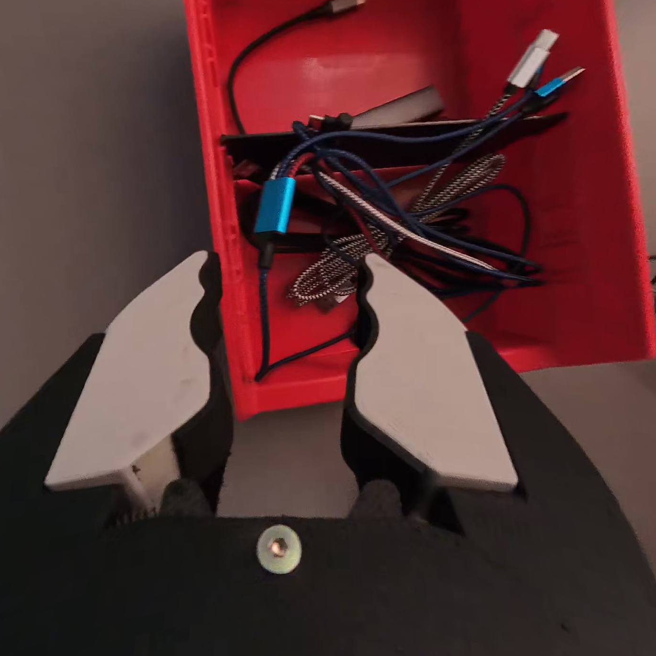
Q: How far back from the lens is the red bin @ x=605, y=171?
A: The range from the camera to the red bin @ x=605, y=171 is 212 millimetres.
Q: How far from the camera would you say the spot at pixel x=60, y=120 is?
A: The spot at pixel x=60, y=120 sits 228 millimetres from the camera.
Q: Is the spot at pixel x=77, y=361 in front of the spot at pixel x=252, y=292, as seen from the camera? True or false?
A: true
